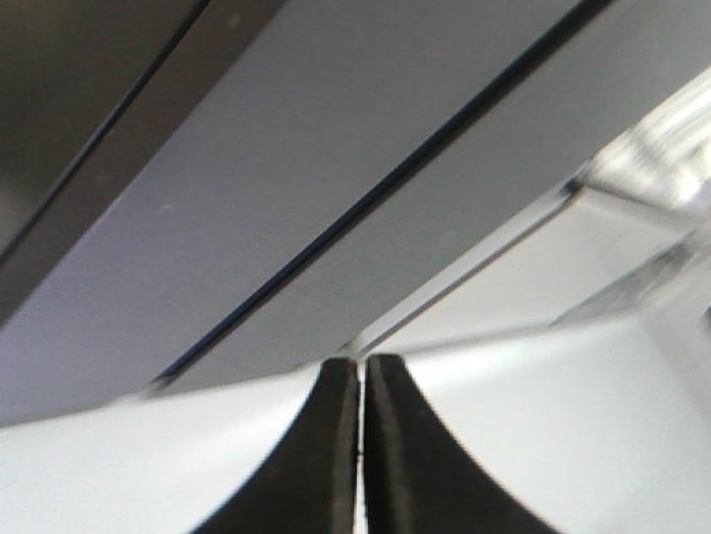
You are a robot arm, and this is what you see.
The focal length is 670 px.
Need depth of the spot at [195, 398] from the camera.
149.2 cm.
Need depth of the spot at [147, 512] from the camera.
125.2 cm.
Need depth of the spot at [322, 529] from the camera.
6.9 cm.
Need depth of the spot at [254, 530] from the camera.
6.8 cm.
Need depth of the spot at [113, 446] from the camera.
126.6 cm.
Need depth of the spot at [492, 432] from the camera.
217.0 cm.
